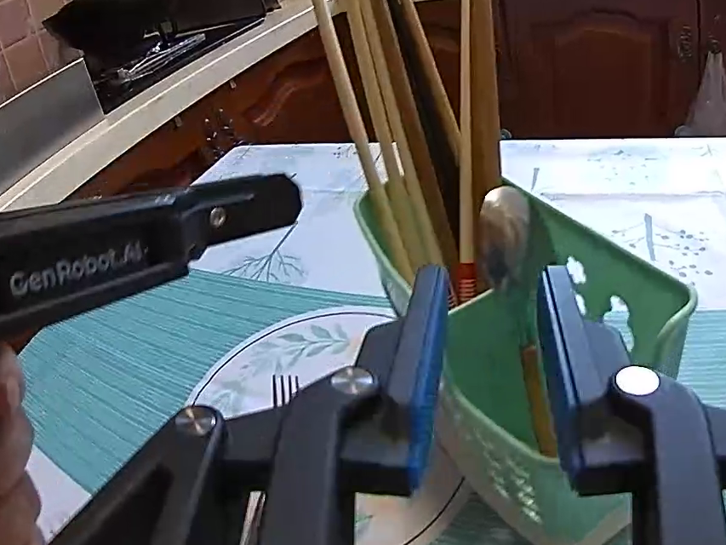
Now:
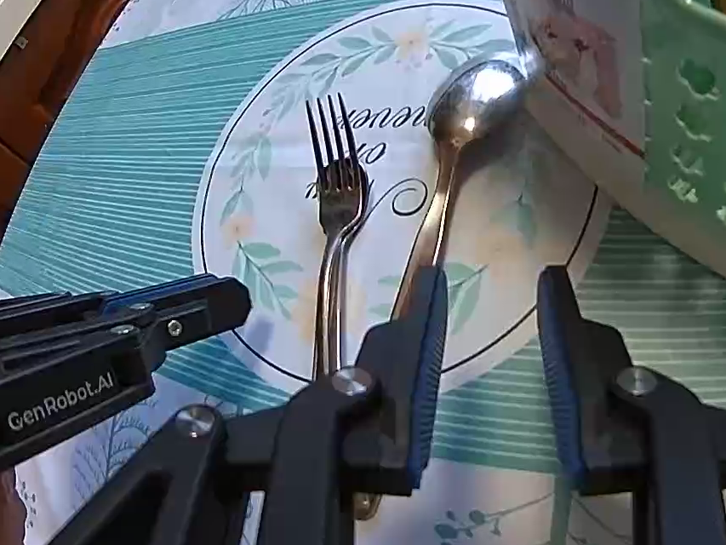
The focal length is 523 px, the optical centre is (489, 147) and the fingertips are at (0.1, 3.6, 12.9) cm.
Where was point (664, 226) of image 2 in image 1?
[500, 510]
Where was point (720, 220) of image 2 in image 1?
[526, 513]
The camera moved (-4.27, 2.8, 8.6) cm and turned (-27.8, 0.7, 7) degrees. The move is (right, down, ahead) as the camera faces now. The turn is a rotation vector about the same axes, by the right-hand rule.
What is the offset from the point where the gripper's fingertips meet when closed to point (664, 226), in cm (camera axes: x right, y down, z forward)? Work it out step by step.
Same point in image 1: (500, 510)
Lens distortion: large, but it mostly cancels out here
Without the rotation = (500, 510) rotated by (27.8, -0.7, -7) degrees = (515, 208)
Parallax in x = 515 - 664 = -149 px
Pixels from centre = 515 - 489 = 26 px
Depth = (focal length · move right - pixels from centre · move ahead) / parallax = (523 · (-4.27) - 26 · 8.6) / (-149) = (-2233.21 - 223.6) / (-149) = -2456.81 / (-149) = 16.5 cm
Right of the camera ≈ 5.7 cm
Down from the camera ≈ 2.6 cm
Offset = (right, down, depth) - fingertips = (5.7, 2.6, 16.5) - (0.1, 3.6, 12.9) = (5.6, -1.0, 3.6) cm
Is that point where the fingertips would close? no
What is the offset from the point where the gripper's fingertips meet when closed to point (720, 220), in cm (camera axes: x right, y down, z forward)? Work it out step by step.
Same point in image 1: (526, 513)
Lens distortion: large, but it mostly cancels out here
Without the rotation = (526, 513) rotated by (27.8, -0.7, -7) degrees = (536, 208)
Parallax in x = 536 - 720 = -184 px
Pixels from centre = 536 - 489 = 47 px
Depth = (focal length · move right - pixels from centre · move ahead) / parallax = (523 · (-4.27) - 47 · 8.6) / (-184) = (-2233.21 - 404.2) / (-184) = -2637.41 / (-184) = 14.3 cm
Right of the camera ≈ 6.8 cm
Down from the camera ≈ 2.1 cm
Offset = (right, down, depth) - fingertips = (6.8, 2.1, 14.3) - (0.1, 3.6, 12.9) = (6.7, -1.5, 1.4) cm
Is that point where the fingertips would close? no
